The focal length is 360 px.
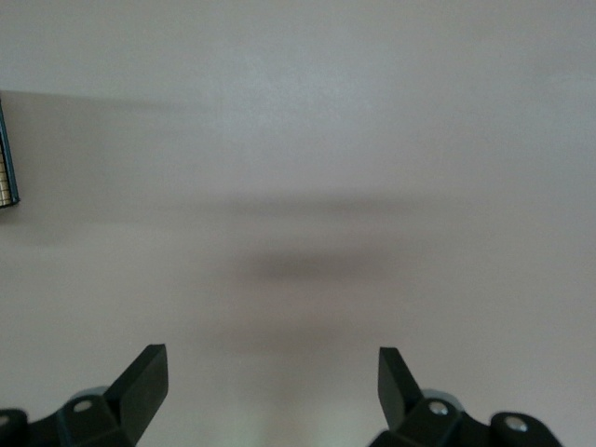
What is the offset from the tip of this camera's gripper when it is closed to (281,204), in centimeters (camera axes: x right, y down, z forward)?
(-1.6, -9.0, 36.0)

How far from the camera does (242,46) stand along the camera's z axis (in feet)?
1.56

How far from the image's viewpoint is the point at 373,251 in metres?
0.54

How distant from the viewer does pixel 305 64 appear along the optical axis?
483mm

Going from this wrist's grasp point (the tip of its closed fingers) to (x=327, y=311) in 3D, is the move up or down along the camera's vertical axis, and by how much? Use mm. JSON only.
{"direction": "down", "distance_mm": 75}

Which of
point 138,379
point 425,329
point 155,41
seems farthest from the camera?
point 425,329

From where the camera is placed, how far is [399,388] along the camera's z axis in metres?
0.12

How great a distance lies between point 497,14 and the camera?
47.3 centimetres

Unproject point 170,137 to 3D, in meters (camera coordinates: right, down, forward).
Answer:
(-0.181, -0.122, 0.501)

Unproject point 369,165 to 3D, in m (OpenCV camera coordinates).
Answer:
(0.098, -0.085, 0.513)

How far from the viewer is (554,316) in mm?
570

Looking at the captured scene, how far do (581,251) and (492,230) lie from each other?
147mm

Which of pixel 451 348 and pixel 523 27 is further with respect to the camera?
pixel 451 348

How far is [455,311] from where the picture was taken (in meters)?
0.56

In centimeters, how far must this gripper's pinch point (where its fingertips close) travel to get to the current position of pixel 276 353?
43.8

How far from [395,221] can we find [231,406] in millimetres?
404

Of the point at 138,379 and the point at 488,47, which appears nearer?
the point at 138,379

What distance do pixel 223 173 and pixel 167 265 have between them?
16.5 centimetres

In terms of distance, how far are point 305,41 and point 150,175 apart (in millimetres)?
283

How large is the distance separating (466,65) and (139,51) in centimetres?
44.0

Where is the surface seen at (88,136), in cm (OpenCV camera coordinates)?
(-29.5, -12.4, 49.9)

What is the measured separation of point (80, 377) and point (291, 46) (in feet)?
1.98

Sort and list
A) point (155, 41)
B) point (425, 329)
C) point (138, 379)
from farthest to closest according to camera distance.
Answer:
1. point (425, 329)
2. point (155, 41)
3. point (138, 379)

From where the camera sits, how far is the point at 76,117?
493 millimetres

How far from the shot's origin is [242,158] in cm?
50.9

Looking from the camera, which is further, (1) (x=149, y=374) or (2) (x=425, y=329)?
(2) (x=425, y=329)

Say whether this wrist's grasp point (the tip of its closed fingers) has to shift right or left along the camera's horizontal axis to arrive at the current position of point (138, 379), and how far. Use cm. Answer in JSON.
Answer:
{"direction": "left", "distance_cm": 4.5}
